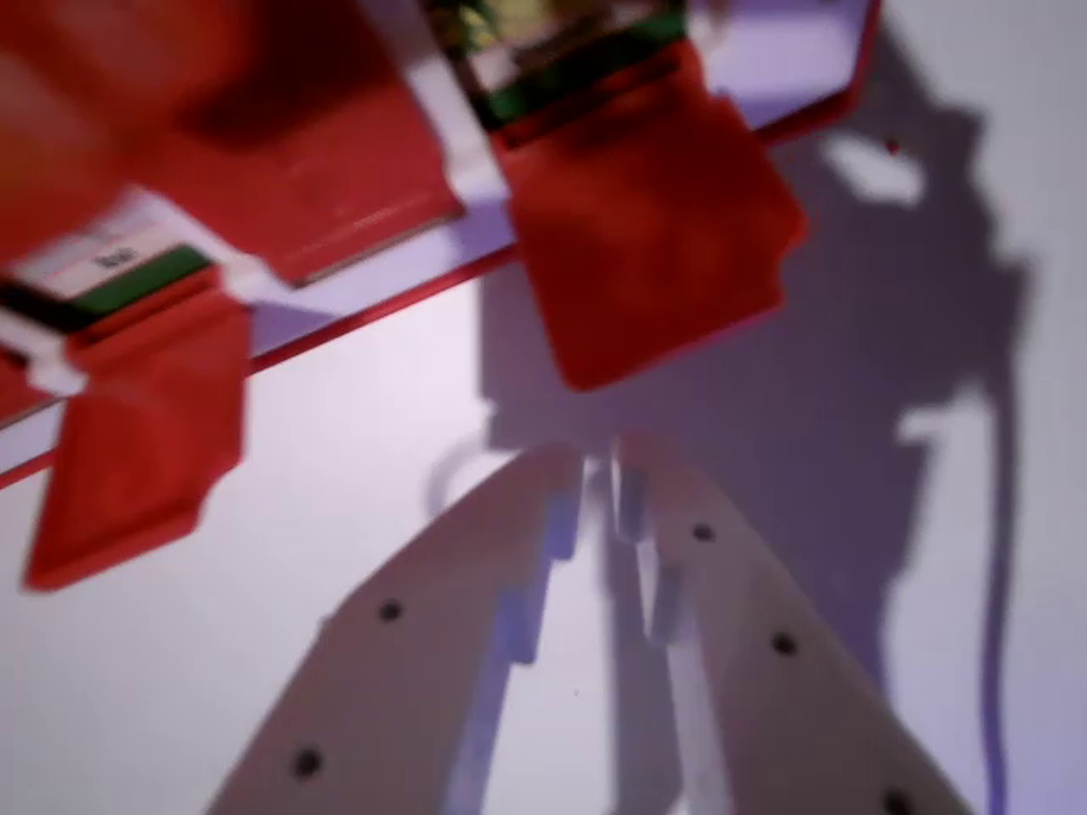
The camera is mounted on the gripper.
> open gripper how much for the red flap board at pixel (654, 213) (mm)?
~28 millimetres
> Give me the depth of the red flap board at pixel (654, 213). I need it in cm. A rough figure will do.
~6 centimetres
